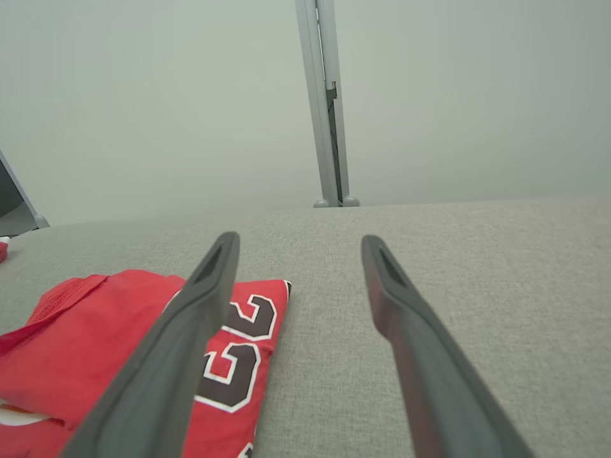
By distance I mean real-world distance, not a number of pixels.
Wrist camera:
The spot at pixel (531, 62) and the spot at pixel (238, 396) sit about 27.1 inches from each other.
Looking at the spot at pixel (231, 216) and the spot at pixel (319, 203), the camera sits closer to the spot at pixel (231, 216).
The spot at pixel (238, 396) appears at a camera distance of 7.0 inches.
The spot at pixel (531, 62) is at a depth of 21.0 inches.
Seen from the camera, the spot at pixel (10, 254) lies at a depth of 18.9 inches.
